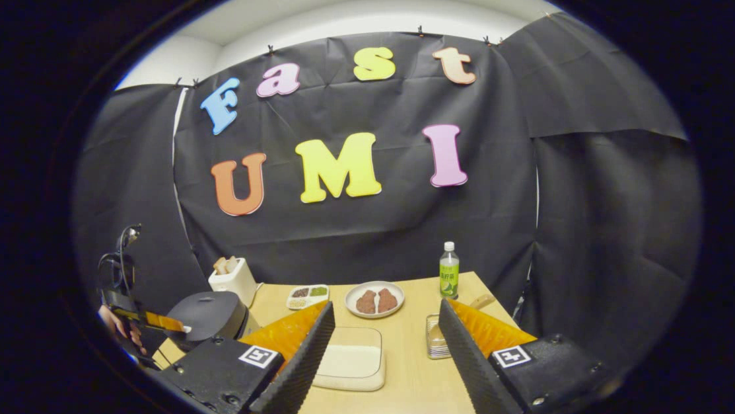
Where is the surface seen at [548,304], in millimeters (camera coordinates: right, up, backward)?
(903, -539, -659)

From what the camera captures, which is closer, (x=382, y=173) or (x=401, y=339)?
(x=401, y=339)

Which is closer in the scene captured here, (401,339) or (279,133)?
(401,339)

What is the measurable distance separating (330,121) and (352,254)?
684 mm

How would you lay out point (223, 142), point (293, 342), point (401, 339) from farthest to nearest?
point (223, 142), point (401, 339), point (293, 342)

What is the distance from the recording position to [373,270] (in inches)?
36.42

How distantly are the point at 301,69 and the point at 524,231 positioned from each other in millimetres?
1459

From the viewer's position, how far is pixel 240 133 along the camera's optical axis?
825 millimetres

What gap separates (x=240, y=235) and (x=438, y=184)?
937mm

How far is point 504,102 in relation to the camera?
81.0 cm

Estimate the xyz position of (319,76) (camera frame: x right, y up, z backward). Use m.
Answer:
(-0.249, 0.738, -0.848)

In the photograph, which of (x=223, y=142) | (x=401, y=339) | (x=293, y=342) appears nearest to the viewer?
(x=293, y=342)

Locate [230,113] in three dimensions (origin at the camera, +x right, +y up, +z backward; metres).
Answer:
(-0.698, 0.544, -0.800)

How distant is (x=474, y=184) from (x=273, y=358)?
981 millimetres

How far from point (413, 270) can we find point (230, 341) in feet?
3.075

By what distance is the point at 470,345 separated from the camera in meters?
0.070

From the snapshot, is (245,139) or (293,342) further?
(245,139)

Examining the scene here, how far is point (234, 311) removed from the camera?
349 mm

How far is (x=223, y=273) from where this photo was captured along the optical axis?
622mm

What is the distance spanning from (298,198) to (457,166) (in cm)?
71.9

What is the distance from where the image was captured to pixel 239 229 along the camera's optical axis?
0.858m

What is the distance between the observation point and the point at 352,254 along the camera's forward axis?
918 millimetres

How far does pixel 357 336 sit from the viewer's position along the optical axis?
40.4 centimetres
